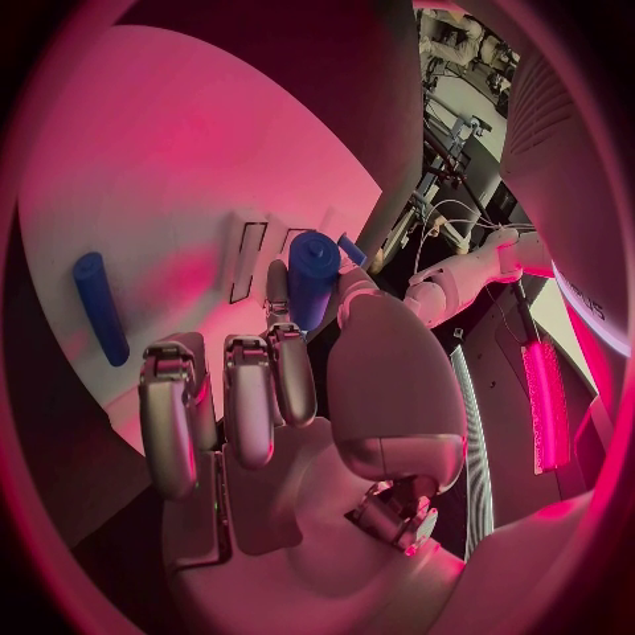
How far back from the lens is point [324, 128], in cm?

10.7

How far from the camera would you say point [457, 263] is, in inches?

12.7

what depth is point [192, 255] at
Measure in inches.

3.5

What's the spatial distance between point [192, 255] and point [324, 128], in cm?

11.9

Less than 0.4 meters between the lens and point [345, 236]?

Yes

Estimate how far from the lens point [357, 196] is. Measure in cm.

22.0

